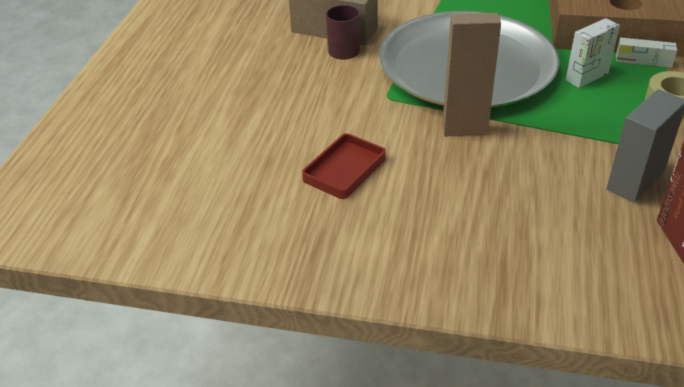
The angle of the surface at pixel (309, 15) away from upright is 0 degrees.
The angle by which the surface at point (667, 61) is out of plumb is 0 degrees.
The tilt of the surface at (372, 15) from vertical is 0 degrees.
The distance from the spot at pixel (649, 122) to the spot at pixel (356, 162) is 24.4 cm.
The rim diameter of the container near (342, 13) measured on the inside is 3.3 cm.
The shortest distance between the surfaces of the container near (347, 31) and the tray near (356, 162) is 14.2 cm.
